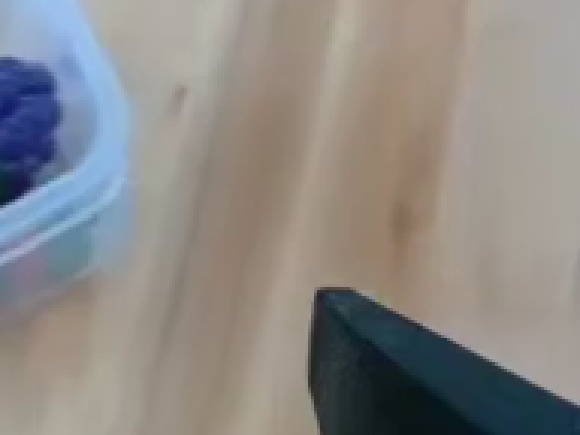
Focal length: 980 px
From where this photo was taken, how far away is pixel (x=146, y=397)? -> 319 mm.
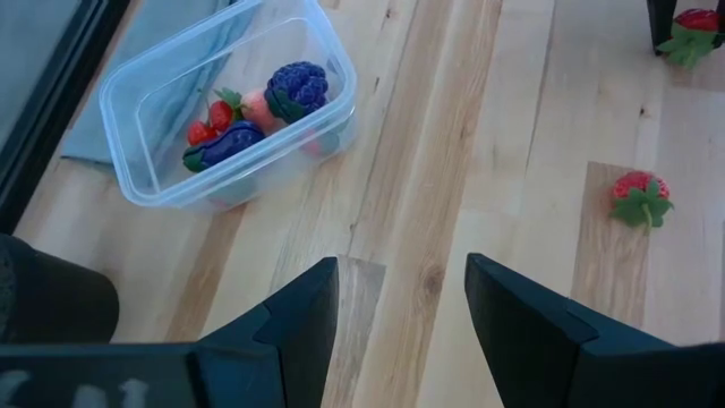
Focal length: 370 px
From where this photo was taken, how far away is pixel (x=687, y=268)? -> 249 mm.
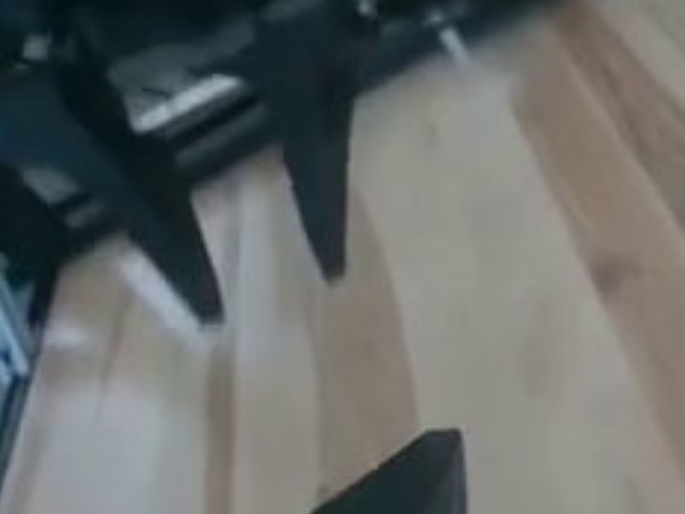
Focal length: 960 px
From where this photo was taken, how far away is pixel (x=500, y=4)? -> 602 mm.
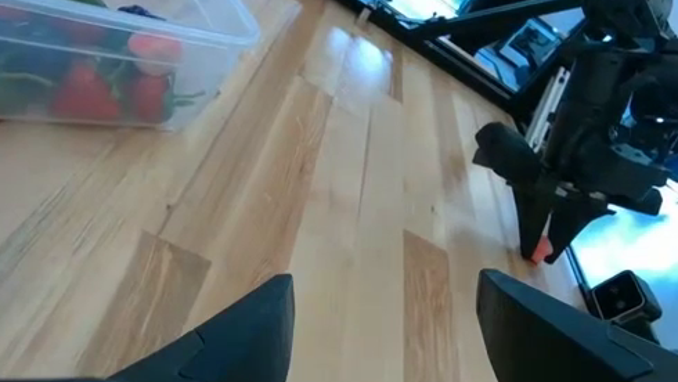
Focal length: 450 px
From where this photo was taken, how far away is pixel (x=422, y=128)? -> 539 mm.
